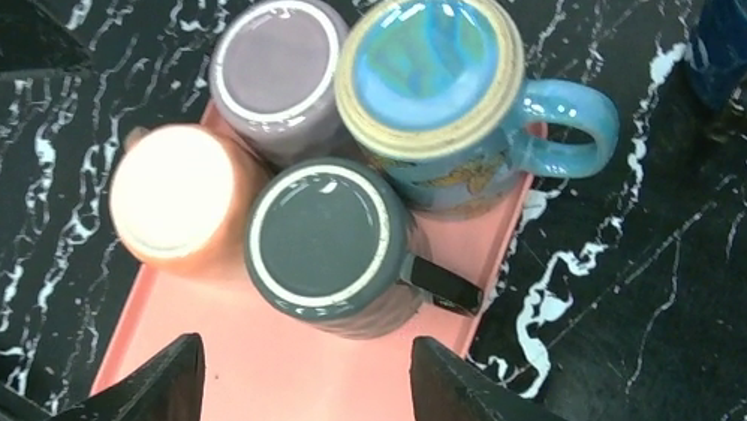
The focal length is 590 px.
- To approach the dark blue mug from its side facing away from the gripper, should you come in from the left or right, in the camera's view?
- right
- To place a caption next to the dark blue mug inside the gap between the dark blue mug and the gripper, should it sit to the left or right of the dark blue mug?
- left
